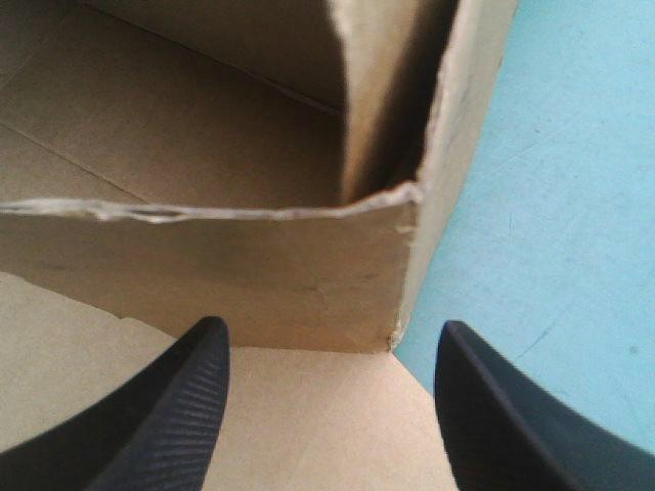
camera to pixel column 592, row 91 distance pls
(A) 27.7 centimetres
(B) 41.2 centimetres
A
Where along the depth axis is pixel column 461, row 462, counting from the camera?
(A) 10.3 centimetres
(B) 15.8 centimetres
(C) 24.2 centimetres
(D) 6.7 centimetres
A
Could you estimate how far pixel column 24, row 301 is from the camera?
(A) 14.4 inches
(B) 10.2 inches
B
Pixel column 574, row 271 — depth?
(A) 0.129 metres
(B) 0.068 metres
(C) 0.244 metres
C
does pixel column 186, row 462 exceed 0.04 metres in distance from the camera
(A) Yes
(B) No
A
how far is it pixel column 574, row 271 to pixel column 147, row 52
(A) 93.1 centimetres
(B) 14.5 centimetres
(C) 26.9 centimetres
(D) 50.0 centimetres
C
